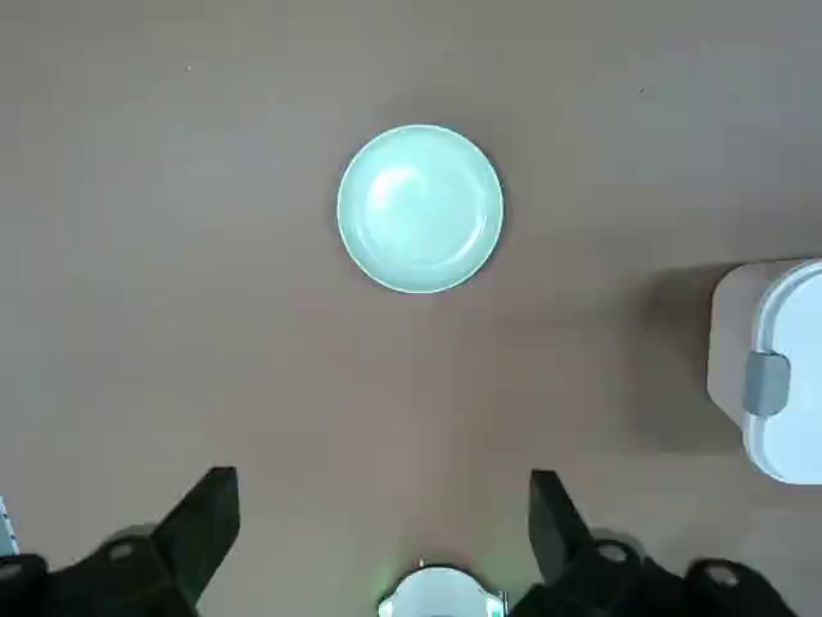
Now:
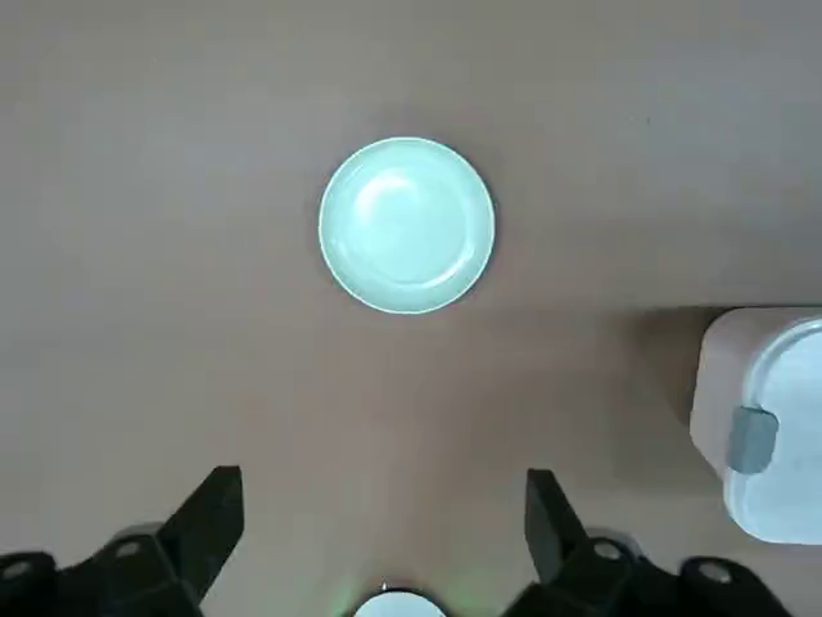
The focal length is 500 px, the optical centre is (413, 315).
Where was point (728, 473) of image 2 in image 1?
[746, 419]
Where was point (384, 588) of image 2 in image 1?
[422, 564]
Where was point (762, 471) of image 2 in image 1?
[779, 411]
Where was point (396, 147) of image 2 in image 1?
[406, 135]
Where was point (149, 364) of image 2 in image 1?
[184, 361]
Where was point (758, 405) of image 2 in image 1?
[769, 349]
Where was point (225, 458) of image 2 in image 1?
[261, 447]
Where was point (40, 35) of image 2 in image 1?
[70, 59]
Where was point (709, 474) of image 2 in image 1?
[727, 426]
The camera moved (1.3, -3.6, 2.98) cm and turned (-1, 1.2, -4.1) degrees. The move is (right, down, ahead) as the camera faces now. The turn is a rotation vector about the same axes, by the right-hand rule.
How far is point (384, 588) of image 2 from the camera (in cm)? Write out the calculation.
In image 1: (422, 564)
Lens distortion: small
With the camera's turn undone = (422, 564) rotated by (1, -1.2, 4.1) degrees = (394, 553)
Shift in y = 553 - 588 = -35 px
Pixels from centre = 553 - 315 = 238 px
Depth = (focal length * move down - pixels from centre * move ahead) / shift = (500 * (-3.6) - 238 * 2.98) / (-35) = (-1800 - 709.24) / (-35) = -2509.24 / (-35) = 71.7 cm
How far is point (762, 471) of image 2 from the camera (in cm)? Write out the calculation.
In image 1: (779, 411)
Lens distortion: small
With the camera's turn undone = (779, 411) rotated by (1, -1.2, 4.1) degrees = (755, 426)
Shift in y = 426 - 471 = -45 px
Pixels from centre = 426 - 315 = 111 px
Depth = (focal length * move down - pixels from centre * move ahead) / shift = (500 * (-3.6) - 111 * 2.98) / (-45) = (-1800 - 330.78) / (-45) = -2130.78 / (-45) = 47.4 cm
